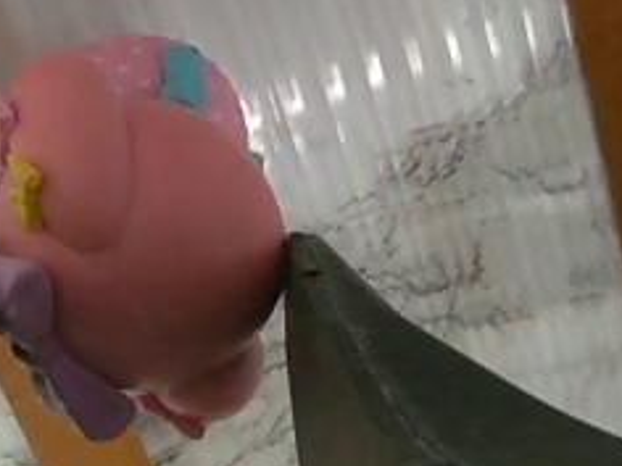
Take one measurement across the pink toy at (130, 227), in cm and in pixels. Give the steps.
Actual size ≈ 5.5 cm
Edge pixels: (112, 437), (148, 39)
Apparent size = √((148 - 112)² + (437 - 39)²) = 400 px
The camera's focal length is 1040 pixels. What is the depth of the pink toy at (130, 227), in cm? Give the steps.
Depth = focal length × actual size / apparent size = 1040 × 5.5 / 400 = 14.3 cm
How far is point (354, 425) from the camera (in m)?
0.09
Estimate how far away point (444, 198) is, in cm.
24.7
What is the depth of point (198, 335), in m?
0.14
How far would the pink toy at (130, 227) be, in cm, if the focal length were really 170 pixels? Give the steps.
Depth = focal length × actual size / apparent size = 170 × 5.5 / 400 = 2.3 cm
